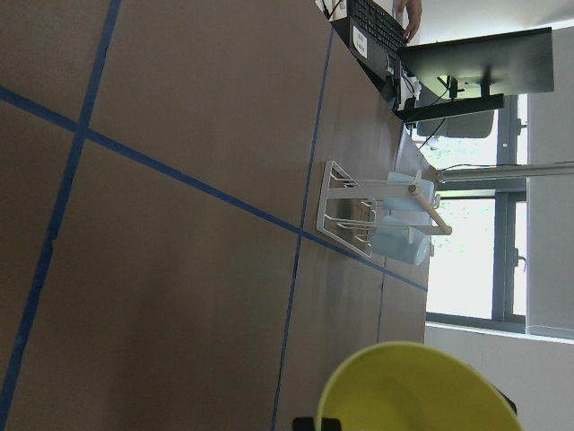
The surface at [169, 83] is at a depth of 46.5 cm.
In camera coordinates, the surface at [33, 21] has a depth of 34.4 cm.
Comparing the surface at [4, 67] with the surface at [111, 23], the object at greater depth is the surface at [111, 23].
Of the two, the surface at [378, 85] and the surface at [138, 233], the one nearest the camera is the surface at [138, 233].
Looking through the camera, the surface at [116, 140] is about 40.9 cm away.
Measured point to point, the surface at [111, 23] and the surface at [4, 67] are 11.7 cm apart.
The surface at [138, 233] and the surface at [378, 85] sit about 88.3 cm from each other.
